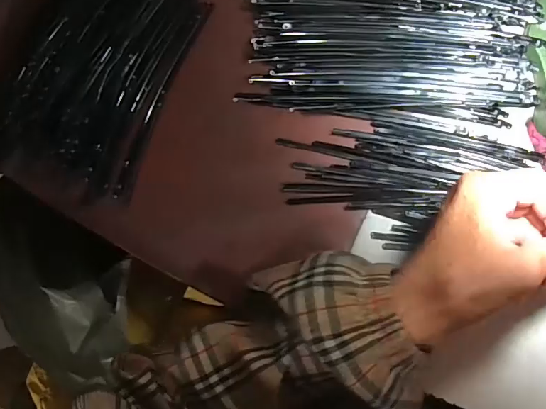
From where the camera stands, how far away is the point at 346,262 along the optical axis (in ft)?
0.764

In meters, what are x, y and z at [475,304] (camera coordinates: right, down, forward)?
(0.096, 0.048, 0.188)

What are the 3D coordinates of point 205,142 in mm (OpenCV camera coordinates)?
(-56, -50, 348)

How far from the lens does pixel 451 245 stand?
0.665 feet

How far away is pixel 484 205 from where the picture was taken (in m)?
0.210

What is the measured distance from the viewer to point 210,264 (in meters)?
0.332

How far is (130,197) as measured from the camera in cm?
35.8

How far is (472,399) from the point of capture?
26.9cm

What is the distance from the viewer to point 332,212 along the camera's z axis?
0.314 metres

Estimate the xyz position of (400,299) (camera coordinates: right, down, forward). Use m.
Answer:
(0.062, 0.047, 0.205)

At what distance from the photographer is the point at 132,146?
1.190 feet

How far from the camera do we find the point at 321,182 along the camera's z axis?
315 millimetres
